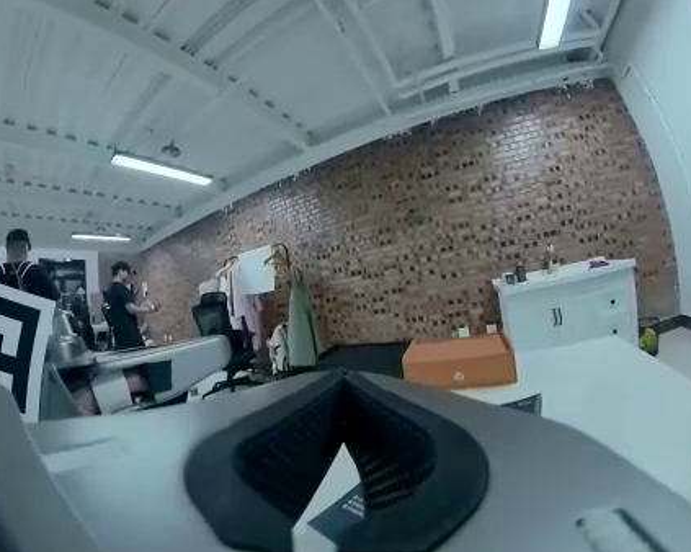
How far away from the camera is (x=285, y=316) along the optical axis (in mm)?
2810

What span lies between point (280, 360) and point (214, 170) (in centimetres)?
258.8

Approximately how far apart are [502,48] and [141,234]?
6.456 metres

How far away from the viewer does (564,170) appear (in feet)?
4.975

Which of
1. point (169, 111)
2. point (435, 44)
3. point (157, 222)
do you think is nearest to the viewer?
point (435, 44)

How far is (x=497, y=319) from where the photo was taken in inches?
73.30

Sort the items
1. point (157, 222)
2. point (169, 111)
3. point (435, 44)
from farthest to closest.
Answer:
point (157, 222), point (169, 111), point (435, 44)

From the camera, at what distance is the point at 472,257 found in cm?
192.7

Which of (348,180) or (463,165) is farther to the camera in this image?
(348,180)

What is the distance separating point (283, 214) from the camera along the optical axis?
2.791 metres

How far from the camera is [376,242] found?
2.302 metres

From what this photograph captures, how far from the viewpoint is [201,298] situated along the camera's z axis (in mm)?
2411

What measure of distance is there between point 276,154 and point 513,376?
313.0 centimetres

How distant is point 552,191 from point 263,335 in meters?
3.343

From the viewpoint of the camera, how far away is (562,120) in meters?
1.457

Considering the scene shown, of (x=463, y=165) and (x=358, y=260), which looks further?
(x=358, y=260)

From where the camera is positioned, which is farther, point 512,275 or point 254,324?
point 254,324

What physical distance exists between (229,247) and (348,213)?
6.090 ft

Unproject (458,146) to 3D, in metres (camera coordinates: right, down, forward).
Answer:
(1.010, -1.144, 1.900)

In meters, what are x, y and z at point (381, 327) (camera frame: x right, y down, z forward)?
(0.342, 0.495, 2.334)

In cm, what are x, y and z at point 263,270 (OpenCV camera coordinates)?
(-82.0, -5.1, 241.1)

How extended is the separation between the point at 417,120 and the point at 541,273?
1.737m

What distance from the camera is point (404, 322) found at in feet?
7.312
